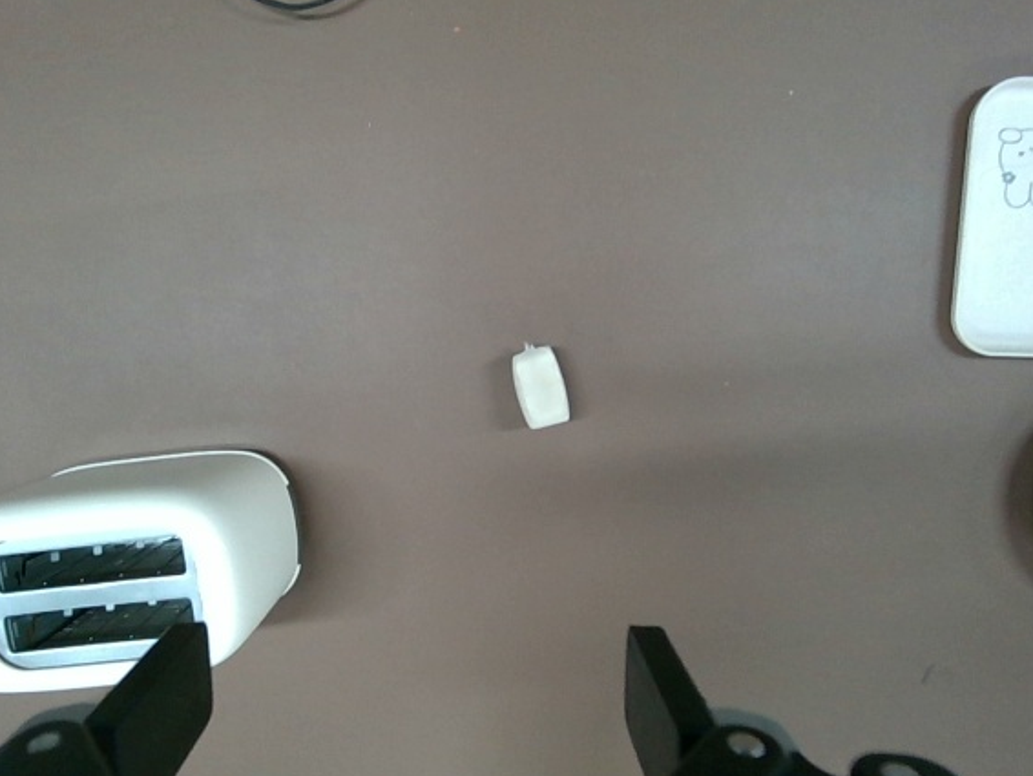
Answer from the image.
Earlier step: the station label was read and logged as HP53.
[request] Please report the distance between the lens and the object near (541,388). Reply in plain English.
[reply] By my estimate, the object near (541,388) is 568mm from the camera.
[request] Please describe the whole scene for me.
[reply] A brownish-grey surface is seen from above, with a small white object near the middle and a white two-slot toaster at the lower left. Part of a flat white item with rounded corners shows at the right edge, and a bit of dark cable shows at the top. Two black gripper fingers reach in from the bottom.
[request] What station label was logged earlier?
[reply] The station label was logged as HP53.
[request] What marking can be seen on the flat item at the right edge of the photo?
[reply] It has a simple grey line drawing that looks like a cartoon animal.
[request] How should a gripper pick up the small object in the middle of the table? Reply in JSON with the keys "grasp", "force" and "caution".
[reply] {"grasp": "close the fingers on its two long sides", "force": "gentle", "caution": "lift it straight up and avoid pulling on the little tip at one end"}
